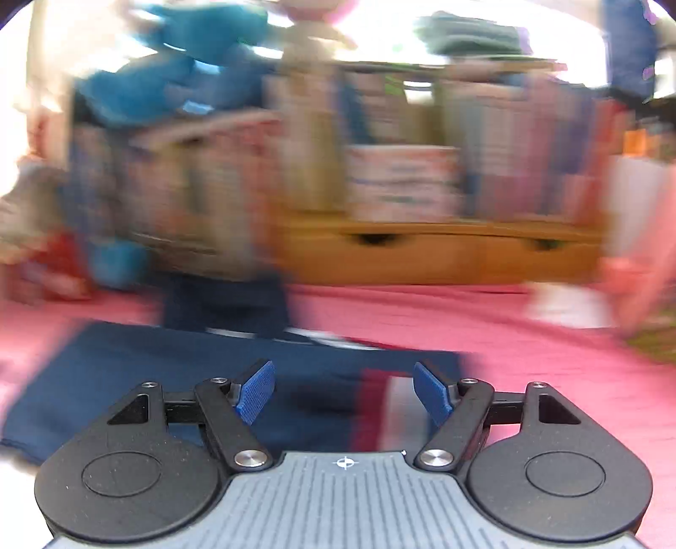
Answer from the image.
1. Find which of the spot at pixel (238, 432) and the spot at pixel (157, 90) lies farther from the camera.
spot at pixel (157, 90)
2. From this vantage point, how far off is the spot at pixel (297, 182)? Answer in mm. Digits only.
401
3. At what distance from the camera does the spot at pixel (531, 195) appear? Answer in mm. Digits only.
362
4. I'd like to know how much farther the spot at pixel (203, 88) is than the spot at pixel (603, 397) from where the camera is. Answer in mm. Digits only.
131
